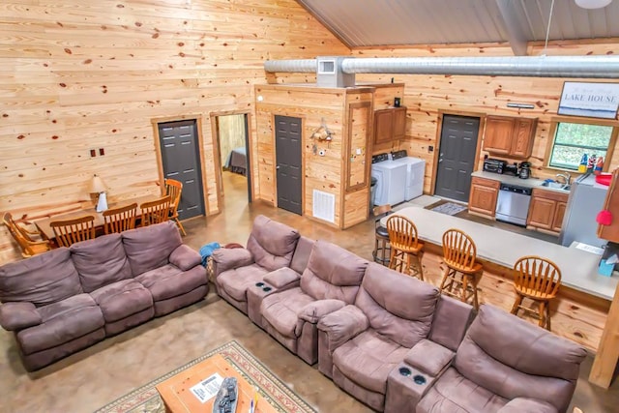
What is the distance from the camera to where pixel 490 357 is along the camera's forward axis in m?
3.28

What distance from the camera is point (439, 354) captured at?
135 inches

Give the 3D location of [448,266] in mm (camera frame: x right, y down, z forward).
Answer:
(1674, 723, 4789)

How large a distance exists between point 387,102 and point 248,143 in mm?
3253

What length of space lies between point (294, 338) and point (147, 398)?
4.85 ft

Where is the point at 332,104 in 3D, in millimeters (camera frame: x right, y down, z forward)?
(401, -1794, 7012)

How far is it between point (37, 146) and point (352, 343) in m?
5.42

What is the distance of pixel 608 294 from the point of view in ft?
12.3

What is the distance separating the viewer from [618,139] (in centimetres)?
650

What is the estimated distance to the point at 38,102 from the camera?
580cm

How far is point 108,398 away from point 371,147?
5.73 meters

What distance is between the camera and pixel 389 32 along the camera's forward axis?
8.48 m

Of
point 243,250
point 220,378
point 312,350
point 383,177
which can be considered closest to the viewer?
point 220,378

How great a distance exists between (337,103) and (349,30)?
3.02 metres

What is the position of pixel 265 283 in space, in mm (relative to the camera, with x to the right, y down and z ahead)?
(-522, 918, 4711)

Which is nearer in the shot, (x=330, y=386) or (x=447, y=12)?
(x=330, y=386)

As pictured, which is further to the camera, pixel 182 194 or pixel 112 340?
pixel 182 194

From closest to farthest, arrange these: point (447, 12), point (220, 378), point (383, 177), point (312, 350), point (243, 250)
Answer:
point (220, 378) < point (312, 350) < point (243, 250) < point (447, 12) < point (383, 177)

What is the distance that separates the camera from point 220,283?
5.09m

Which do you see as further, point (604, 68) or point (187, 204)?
point (187, 204)

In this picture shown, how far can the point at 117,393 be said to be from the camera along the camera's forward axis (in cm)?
376

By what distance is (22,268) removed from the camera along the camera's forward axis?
4.35 meters

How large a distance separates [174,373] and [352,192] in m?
4.56
